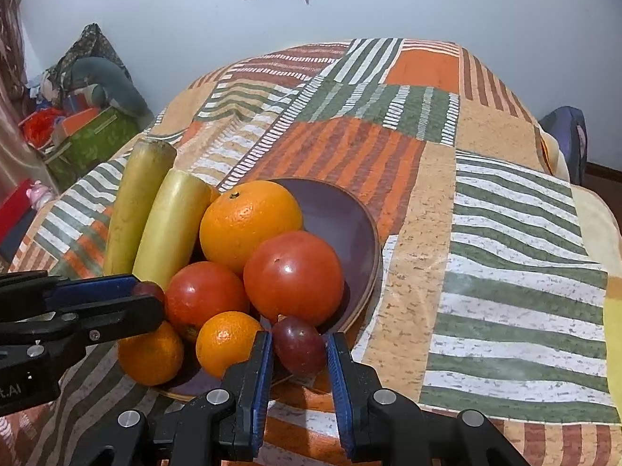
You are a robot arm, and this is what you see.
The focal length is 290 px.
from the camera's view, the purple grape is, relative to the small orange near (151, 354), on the right.
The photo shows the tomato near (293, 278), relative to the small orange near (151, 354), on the right.
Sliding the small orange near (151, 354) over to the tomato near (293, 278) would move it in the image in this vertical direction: up.
